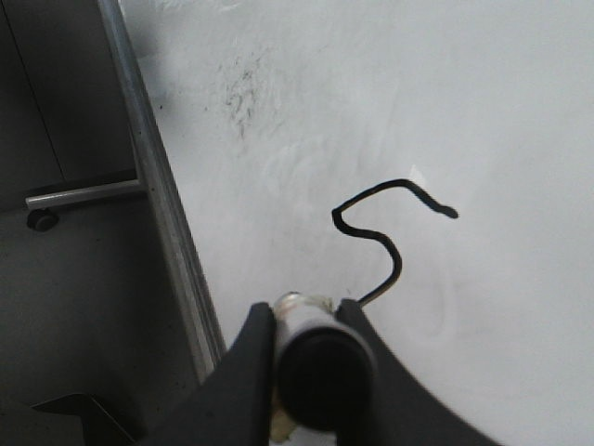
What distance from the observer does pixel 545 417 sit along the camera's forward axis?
0.15 metres

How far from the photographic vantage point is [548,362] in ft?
0.52

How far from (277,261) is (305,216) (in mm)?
25

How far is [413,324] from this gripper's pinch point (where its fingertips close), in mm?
83

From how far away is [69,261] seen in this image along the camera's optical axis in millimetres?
1314

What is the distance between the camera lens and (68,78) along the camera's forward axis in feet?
3.76

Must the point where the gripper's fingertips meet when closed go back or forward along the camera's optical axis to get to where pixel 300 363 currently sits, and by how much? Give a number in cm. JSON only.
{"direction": "back", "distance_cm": 3.0}

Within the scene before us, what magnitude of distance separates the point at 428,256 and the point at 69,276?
1.32m

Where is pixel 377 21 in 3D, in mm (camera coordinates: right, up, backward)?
(37, 91, -218)

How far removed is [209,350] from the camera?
21.7cm

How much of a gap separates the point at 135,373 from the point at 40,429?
35.8cm

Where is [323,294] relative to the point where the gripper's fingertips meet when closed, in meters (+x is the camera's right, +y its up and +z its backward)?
(0.009, -0.004, -0.082)

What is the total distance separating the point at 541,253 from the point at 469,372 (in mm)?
51

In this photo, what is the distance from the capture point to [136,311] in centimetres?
114.5

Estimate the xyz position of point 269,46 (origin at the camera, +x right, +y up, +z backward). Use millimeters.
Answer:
(-18, 94, -259)

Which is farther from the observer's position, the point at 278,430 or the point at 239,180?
the point at 239,180

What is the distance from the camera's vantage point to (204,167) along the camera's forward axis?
26.3cm

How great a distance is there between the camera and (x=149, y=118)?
1.022 feet

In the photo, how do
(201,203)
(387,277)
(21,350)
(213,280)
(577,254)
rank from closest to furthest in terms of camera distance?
1. (577,254)
2. (387,277)
3. (213,280)
4. (201,203)
5. (21,350)

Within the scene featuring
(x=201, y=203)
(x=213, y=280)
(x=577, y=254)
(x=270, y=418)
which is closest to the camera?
(x=270, y=418)

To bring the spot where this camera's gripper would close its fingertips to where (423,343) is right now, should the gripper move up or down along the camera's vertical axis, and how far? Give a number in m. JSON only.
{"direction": "down", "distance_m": 0.020}

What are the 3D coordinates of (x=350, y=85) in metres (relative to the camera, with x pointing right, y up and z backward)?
(0.024, 0.061, -0.218)

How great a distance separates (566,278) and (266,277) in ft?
0.40

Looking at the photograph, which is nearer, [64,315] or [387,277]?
[387,277]

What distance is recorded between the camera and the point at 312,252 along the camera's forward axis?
207 mm

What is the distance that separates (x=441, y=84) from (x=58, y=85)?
1.20 m

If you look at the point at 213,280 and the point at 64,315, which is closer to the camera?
the point at 213,280
